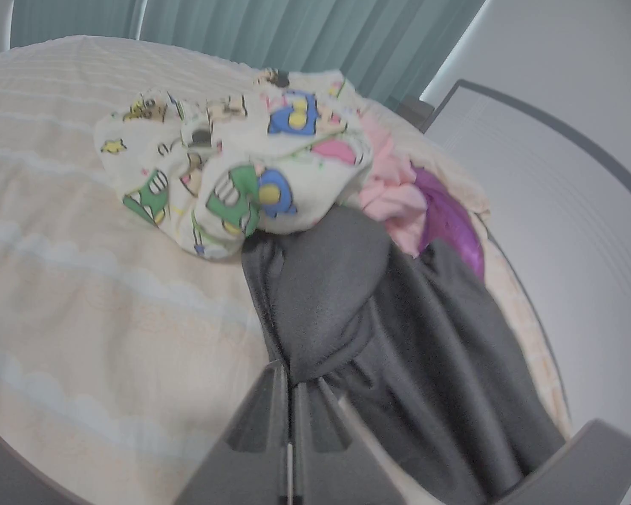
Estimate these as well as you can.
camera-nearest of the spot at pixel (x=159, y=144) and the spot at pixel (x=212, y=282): the spot at pixel (x=212, y=282)
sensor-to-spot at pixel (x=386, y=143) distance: 8.0 inches
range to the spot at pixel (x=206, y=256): 5.2 inches
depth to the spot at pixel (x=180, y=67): 15.7 inches
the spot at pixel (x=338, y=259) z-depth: 4.7 inches
